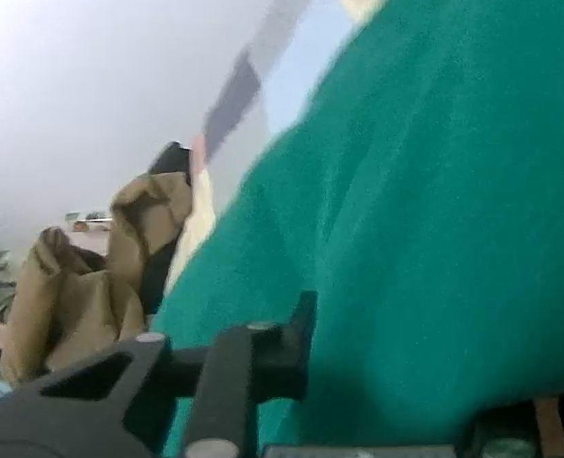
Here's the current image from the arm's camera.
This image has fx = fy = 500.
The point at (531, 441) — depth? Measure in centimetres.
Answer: I'd say 6 cm.
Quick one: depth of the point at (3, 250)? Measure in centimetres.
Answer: Maybe 239 cm.
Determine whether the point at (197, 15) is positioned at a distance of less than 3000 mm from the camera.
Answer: Yes.
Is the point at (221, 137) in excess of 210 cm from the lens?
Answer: No.
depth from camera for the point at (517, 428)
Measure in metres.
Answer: Approximately 0.06 m.
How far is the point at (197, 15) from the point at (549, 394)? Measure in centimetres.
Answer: Around 191 cm.
